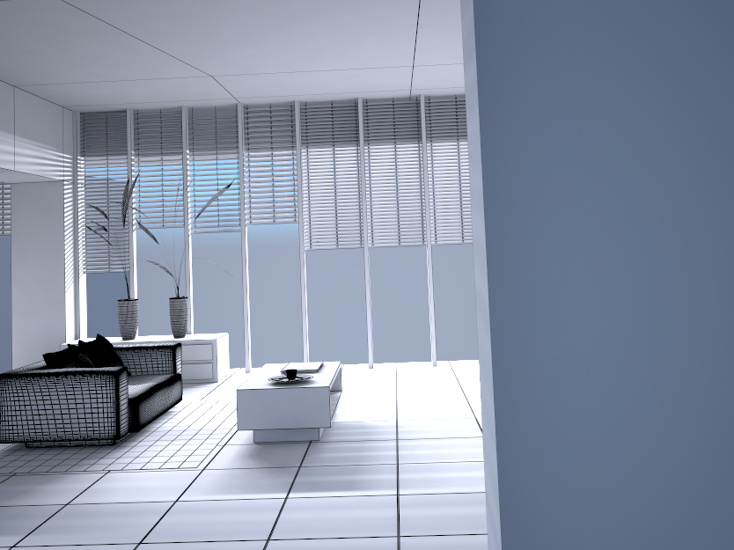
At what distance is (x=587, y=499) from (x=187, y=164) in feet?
23.4

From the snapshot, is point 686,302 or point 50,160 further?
point 50,160

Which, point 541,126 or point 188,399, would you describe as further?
point 188,399

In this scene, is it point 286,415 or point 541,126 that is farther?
point 286,415

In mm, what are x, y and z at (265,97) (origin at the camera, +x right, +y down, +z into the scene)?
(-1130, -1971, 8458)

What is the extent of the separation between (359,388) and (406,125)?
10.2ft

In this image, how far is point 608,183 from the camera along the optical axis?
251 cm

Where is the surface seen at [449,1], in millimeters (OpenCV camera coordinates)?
(585, -1938, 5340)

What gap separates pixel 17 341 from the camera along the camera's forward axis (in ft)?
28.3

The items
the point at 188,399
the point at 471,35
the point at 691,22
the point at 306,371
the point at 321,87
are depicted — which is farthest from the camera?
the point at 321,87

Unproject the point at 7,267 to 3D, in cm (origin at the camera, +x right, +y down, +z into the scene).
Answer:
(-754, -16, 1631)

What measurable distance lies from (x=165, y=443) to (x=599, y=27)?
4.35 metres

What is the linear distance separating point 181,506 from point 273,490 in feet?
1.67

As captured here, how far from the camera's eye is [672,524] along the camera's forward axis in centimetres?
254

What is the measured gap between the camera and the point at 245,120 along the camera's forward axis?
8.85m

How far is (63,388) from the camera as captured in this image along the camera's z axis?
5538mm

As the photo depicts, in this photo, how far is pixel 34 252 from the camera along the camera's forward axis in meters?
8.60

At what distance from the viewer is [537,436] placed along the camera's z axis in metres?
2.55

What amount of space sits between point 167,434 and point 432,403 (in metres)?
2.19

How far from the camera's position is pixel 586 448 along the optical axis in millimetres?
2541

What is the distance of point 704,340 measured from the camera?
8.25 ft

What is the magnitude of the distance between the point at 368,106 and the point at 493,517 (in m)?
6.96

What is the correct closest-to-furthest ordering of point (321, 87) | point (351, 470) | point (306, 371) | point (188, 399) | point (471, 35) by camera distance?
point (471, 35) < point (351, 470) < point (306, 371) < point (188, 399) < point (321, 87)
